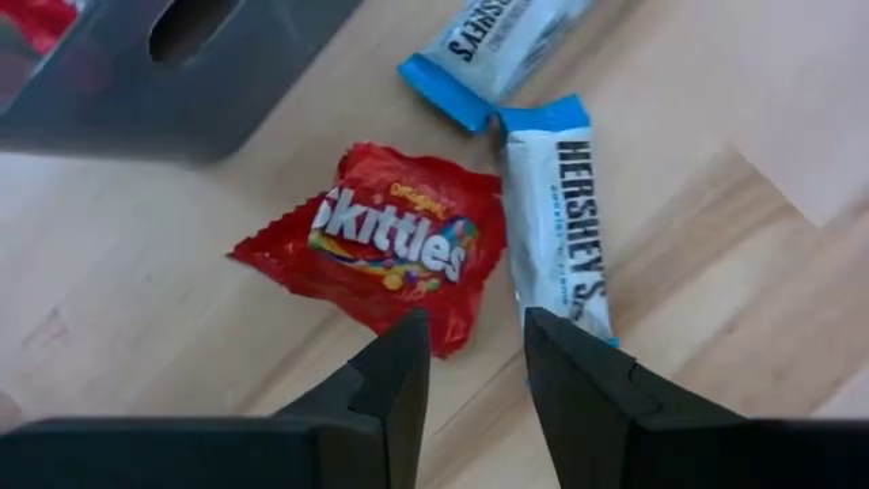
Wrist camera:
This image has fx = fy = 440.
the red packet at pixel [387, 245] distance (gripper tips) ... 36 mm
